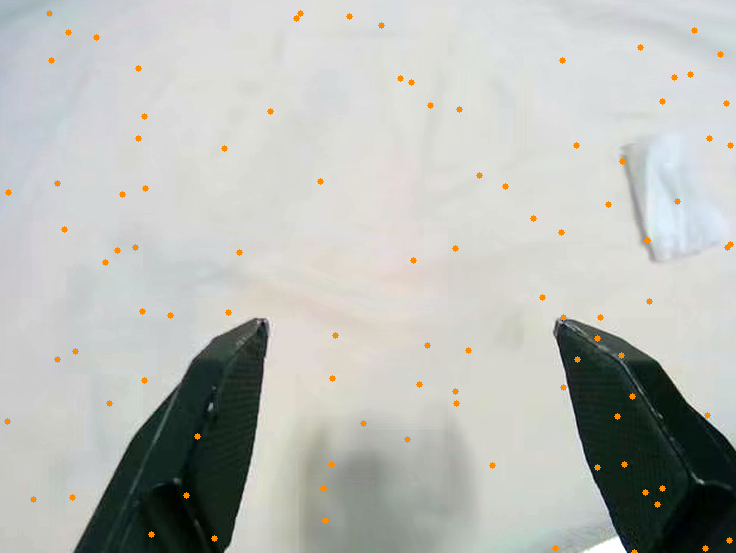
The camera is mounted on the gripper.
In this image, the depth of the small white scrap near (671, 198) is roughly 33.9 cm.
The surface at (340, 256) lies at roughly 37.3 cm from the camera.
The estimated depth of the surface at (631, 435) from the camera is 7.8 cm.
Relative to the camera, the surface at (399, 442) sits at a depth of 30.4 cm.
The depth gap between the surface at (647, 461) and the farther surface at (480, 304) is 25.8 cm.
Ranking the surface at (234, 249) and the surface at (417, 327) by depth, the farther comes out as the surface at (234, 249).
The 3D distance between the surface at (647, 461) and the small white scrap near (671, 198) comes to 32.7 cm.
